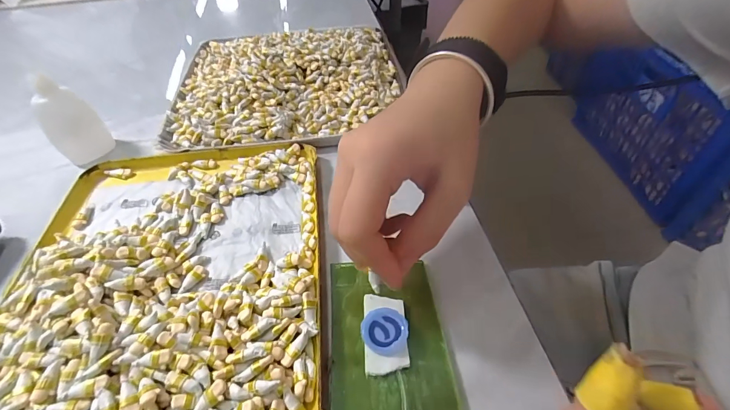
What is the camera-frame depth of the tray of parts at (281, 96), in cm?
40.4
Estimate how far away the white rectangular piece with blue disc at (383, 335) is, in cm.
21.6
